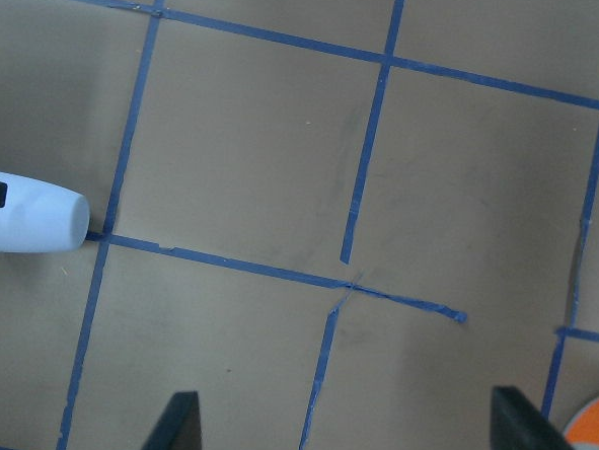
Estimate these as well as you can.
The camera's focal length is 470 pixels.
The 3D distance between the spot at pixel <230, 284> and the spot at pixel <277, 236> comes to 68 mm.
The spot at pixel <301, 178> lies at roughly 484 mm from the camera.
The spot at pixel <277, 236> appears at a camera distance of 483 mm.
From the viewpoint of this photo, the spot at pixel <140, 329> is 483 mm away.
